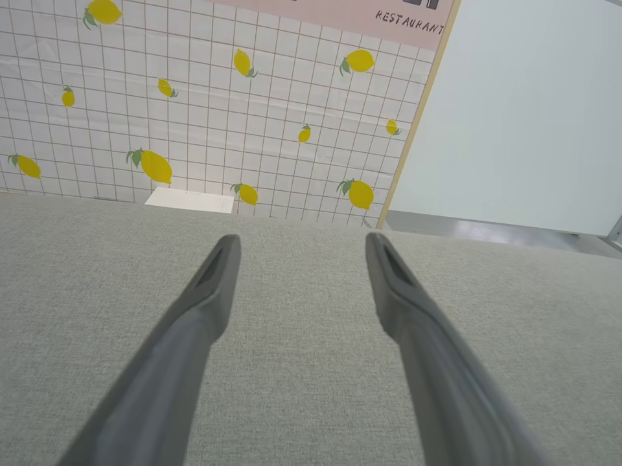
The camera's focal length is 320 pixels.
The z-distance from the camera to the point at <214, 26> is 67.2 centimetres.
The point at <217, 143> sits 81.4 centimetres from the camera.
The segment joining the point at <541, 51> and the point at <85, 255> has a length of 126.8 centimetres.
